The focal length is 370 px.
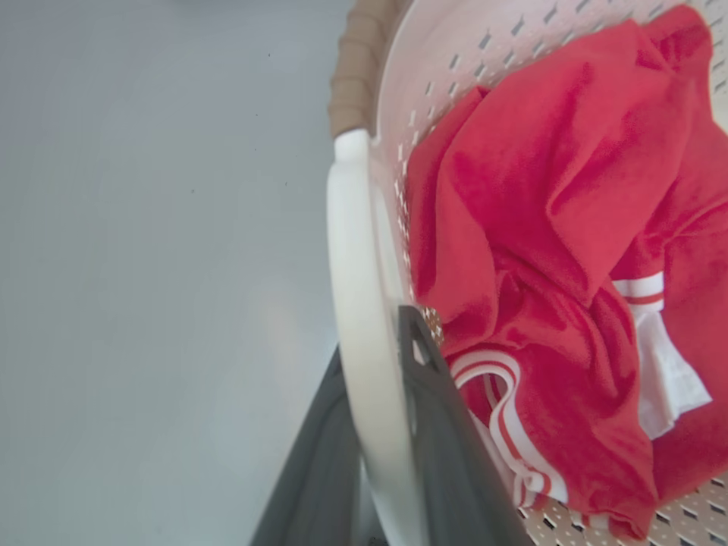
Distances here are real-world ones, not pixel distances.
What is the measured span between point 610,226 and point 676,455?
0.334 ft

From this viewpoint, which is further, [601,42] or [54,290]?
[54,290]

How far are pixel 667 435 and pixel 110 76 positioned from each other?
0.381 m

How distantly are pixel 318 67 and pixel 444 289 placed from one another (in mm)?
183

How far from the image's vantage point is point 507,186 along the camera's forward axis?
0.429 ft

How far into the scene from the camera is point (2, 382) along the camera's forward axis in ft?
0.927

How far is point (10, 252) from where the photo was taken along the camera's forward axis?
0.892ft

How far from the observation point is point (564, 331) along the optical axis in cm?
14.2

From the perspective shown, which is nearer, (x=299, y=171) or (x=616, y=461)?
(x=616, y=461)

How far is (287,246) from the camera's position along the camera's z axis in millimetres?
242

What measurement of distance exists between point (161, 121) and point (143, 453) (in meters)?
0.222

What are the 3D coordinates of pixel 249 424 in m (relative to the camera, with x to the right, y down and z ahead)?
(-0.074, 0.098, 0.250)

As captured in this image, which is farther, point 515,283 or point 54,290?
point 54,290

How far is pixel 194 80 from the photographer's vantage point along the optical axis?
0.807 feet

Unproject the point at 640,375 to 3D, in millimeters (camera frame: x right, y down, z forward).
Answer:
(113, 42, 145)

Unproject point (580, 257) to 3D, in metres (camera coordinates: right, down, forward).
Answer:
(0.077, -0.006, 0.128)

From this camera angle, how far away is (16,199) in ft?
0.884

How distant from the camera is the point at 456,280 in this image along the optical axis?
4.95 inches

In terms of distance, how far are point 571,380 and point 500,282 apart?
52 millimetres

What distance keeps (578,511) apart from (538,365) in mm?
58

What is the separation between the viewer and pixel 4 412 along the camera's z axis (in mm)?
283
